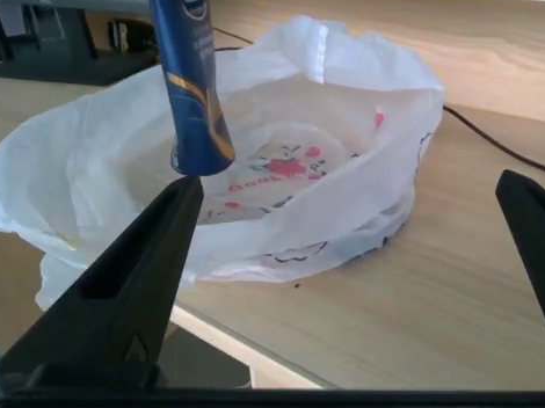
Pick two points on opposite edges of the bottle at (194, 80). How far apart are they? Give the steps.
True size ≈ 3.0 cm
Endpoints: (165, 85), (215, 78)
Apparent size = sqrt((215 - 165)^2 + (85 - 78)^2) = 50 px
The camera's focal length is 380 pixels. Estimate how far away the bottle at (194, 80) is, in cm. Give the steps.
Depth = focal length * true size / apparent size = 380 * 3.0 / 50 = 22.8 cm
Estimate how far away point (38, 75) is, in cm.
64.4
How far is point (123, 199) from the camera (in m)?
0.26
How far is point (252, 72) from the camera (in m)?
0.35
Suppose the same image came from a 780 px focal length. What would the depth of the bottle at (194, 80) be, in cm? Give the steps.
Depth = focal length * true size / apparent size = 780 * 3.0 / 50 = 46.8 cm
